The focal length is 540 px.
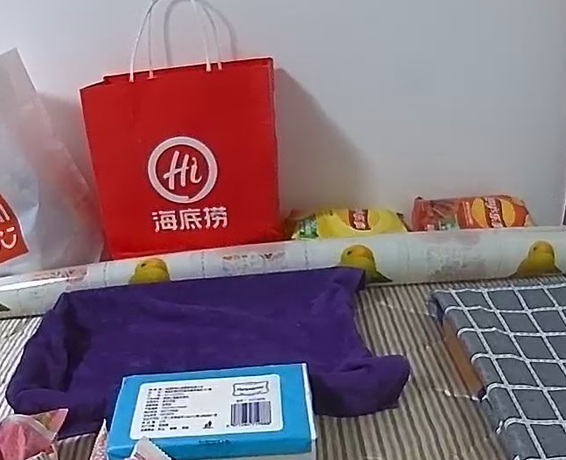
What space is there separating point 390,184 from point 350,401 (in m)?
0.413

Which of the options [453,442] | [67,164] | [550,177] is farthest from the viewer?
[550,177]

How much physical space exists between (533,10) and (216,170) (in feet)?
1.646

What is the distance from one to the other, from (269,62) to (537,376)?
1.536 feet

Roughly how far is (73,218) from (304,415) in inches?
17.37

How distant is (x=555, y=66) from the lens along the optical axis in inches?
27.86

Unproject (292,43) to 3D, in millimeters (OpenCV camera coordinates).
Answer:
(10, -253, 698)

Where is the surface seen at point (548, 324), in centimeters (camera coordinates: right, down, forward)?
(27.9, 9.2, 51.2)

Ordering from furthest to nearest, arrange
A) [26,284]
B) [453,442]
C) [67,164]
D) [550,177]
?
[550,177]
[67,164]
[26,284]
[453,442]

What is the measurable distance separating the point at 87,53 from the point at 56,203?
0.705 ft

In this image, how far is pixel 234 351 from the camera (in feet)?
1.785

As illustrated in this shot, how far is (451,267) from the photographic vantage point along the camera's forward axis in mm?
644

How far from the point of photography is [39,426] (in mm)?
387

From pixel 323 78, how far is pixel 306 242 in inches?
9.33

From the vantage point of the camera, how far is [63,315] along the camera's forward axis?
57.9 cm

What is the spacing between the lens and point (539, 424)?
0.374 meters

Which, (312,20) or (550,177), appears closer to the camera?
(312,20)

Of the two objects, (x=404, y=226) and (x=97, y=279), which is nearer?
(x=97, y=279)

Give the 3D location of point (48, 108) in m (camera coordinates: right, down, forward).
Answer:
(-0.335, -0.184, 0.714)

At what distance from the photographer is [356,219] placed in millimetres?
730

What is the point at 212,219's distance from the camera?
2.192 feet

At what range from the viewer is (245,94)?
611mm

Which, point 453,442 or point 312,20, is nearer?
point 453,442
